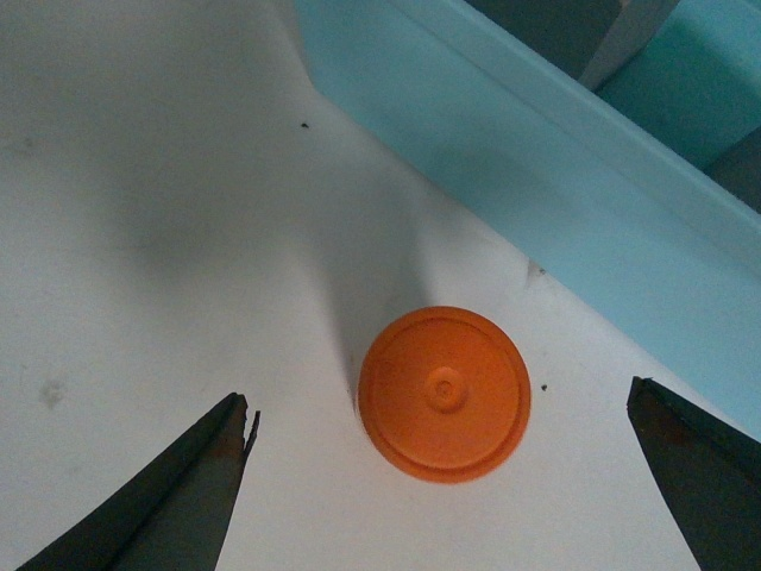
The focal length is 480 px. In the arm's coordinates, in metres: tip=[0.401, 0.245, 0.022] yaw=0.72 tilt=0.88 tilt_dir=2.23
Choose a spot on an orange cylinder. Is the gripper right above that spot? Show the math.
Orange cylinder: pixel (445, 391)
Going straight down, the gripper lands at: (404, 407)
Gap right in the picture ≈ 0.010 m
Gap up in the picture ≈ 0.004 m
Picture right, in the arm's axes = (cos(yaw), sin(yaw)) = (cos(0.72), sin(0.72)) = (0.752, 0.659)
Picture up, in the arm's axes = (-sin(yaw), cos(yaw)) = (-0.659, 0.752)
Move = gap right * picture right + gap up * picture up = 0.010 * (0.752, 0.659) + 0.004 * (-0.659, 0.752) = (0.005, 0.010) m
New position = tip + move = (0.401, 0.245) + (0.005, 0.010) = (0.406, 0.255) m
Distance to move = sqrt(0.005^2 + 0.010^2) = 0.011 m
Lined up (within 0.02 m)? 0.011 < 0.02, so yes
